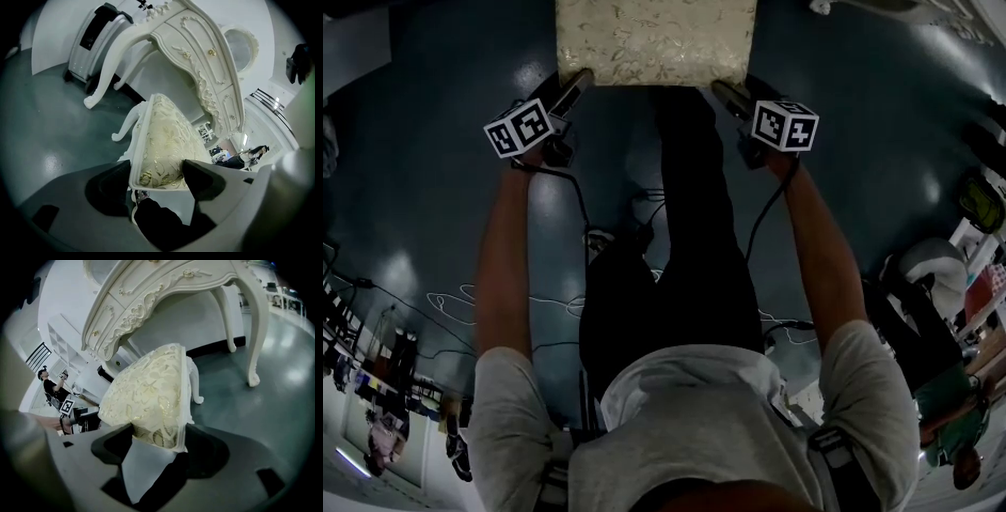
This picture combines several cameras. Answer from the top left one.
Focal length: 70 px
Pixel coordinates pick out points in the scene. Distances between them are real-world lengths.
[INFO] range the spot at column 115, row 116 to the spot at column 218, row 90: 68.8 cm
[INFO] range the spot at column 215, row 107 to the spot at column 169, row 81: 49.5 cm
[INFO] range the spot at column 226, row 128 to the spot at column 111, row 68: 77.5 cm
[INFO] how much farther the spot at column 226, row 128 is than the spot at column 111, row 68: 16.9 cm
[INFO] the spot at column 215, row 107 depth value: 35.3 cm
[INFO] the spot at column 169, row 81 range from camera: 65.7 cm
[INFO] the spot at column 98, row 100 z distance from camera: 39.1 cm
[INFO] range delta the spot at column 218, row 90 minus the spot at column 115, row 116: -23.7 cm
